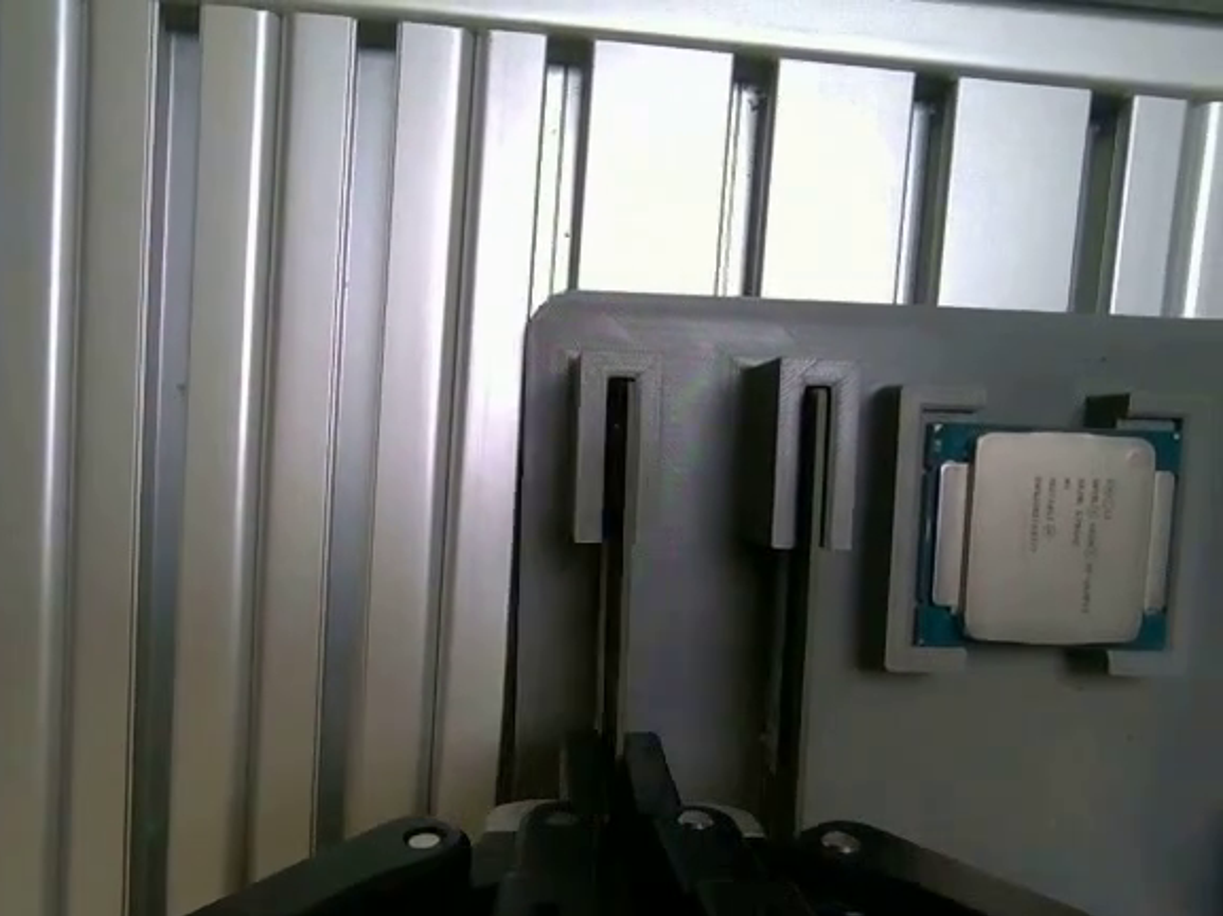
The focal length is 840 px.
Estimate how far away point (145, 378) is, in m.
0.177
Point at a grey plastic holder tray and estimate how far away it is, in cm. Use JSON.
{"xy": [1067, 772], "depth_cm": 18.1}
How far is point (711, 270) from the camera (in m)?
0.180
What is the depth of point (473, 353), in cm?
17.8
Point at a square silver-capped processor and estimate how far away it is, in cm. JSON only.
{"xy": [1062, 499], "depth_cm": 16.2}
